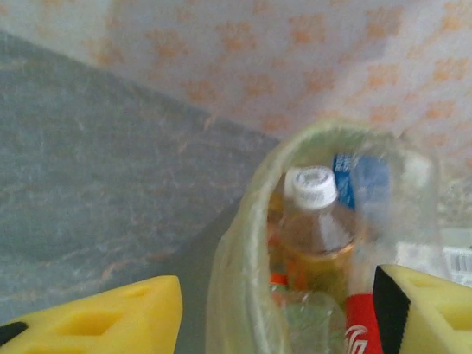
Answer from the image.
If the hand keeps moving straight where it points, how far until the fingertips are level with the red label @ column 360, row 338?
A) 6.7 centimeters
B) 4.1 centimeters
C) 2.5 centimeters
A) 6.7 centimeters
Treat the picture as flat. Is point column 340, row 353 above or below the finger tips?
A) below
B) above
A) below
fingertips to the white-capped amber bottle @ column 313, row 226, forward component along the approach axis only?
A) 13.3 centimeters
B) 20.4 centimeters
A) 13.3 centimeters
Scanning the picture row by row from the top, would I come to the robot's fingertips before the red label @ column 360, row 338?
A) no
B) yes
B) yes
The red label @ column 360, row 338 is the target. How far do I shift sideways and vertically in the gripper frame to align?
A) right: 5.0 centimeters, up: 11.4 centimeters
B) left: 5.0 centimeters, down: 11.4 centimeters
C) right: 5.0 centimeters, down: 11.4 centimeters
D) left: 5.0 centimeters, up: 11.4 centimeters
C) right: 5.0 centimeters, down: 11.4 centimeters
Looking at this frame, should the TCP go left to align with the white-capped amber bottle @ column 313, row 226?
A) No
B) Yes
A) No
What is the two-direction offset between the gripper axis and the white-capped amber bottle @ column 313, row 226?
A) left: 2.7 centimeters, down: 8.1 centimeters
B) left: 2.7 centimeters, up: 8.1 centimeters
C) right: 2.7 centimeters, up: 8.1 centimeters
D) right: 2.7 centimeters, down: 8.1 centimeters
D) right: 2.7 centimeters, down: 8.1 centimeters
